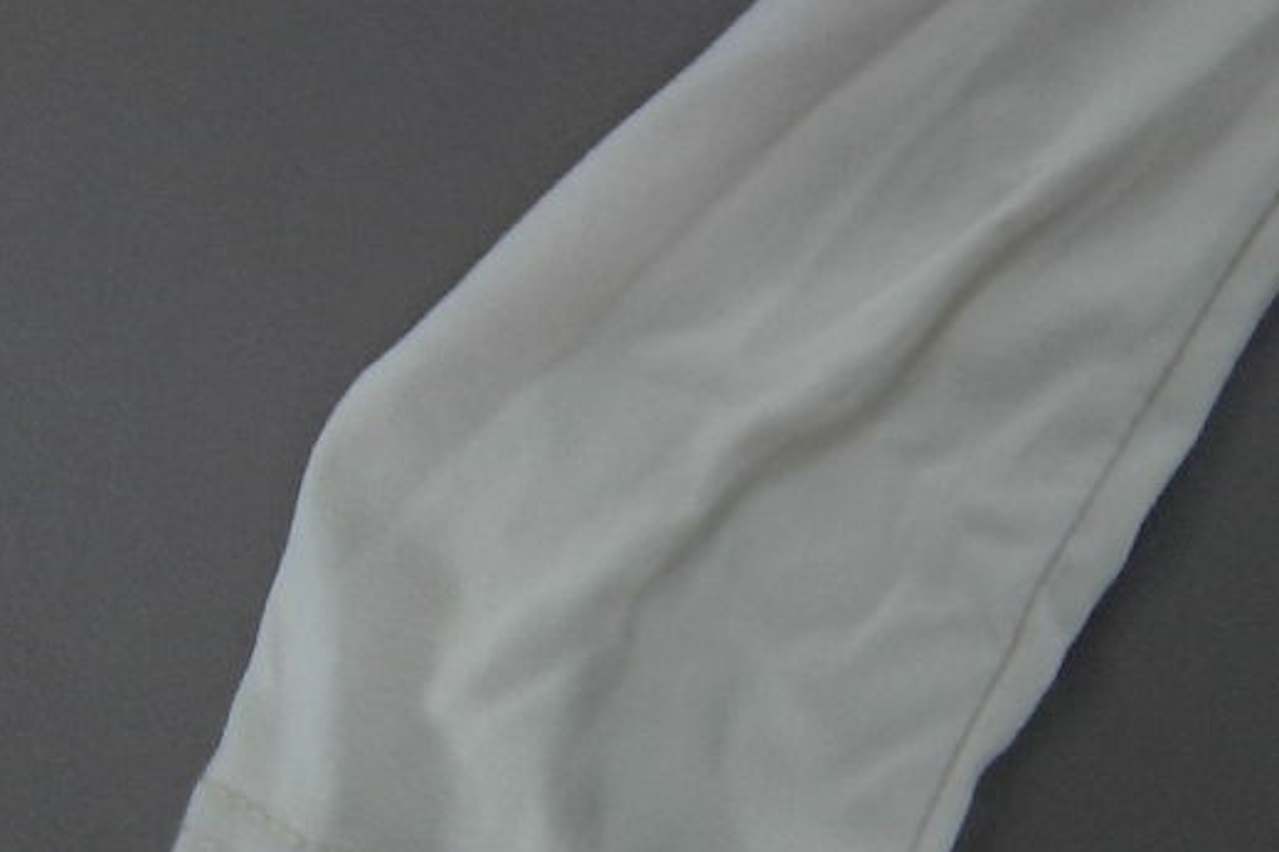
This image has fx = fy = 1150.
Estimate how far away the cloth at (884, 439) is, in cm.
15.8
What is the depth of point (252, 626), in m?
0.168
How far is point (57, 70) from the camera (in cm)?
17.9
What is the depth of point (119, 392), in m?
0.173
